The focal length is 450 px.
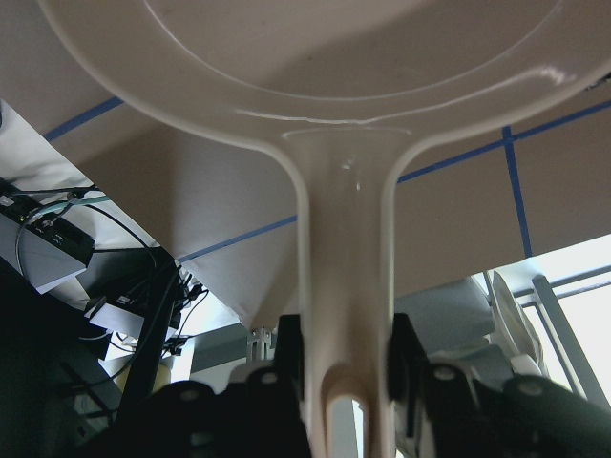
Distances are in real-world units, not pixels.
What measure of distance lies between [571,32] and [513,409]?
0.441 ft

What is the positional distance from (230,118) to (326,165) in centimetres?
4.1

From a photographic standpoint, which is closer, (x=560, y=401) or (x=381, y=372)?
(x=560, y=401)

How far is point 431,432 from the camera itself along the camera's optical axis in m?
0.08

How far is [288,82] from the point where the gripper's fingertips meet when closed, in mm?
106

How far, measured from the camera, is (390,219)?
0.15 meters

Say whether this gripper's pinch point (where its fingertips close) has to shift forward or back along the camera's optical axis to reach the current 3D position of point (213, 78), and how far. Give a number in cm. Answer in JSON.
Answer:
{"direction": "forward", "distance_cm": 2.4}

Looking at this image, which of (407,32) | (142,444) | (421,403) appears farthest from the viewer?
(407,32)

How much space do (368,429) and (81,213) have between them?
0.93m

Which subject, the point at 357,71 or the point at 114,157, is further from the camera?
the point at 114,157

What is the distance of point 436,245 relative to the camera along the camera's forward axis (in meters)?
0.70

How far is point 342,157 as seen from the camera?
0.491 feet

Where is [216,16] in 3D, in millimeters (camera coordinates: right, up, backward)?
(-40, 87, -184)

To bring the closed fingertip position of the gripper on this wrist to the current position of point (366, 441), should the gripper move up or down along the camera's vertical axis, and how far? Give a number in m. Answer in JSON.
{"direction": "down", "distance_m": 0.030}

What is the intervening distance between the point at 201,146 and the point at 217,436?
463 mm

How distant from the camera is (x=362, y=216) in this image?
14.4 centimetres

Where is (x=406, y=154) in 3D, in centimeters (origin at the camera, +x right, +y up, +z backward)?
(3.0, 2.4, -14.3)

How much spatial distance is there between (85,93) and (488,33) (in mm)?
426

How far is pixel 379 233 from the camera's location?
0.470 feet

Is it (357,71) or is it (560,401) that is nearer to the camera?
(560,401)

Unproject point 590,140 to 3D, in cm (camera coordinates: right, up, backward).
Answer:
(35.1, 11.0, -56.3)

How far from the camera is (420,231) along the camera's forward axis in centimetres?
68.0

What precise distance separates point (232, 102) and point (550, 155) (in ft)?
1.72

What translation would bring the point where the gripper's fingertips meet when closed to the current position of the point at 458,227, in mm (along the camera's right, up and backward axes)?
(209, 39, -517)

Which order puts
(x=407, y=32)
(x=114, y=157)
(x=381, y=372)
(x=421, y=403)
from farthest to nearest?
(x=114, y=157), (x=407, y=32), (x=381, y=372), (x=421, y=403)

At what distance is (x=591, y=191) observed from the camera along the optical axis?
623mm

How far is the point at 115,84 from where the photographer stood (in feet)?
0.45
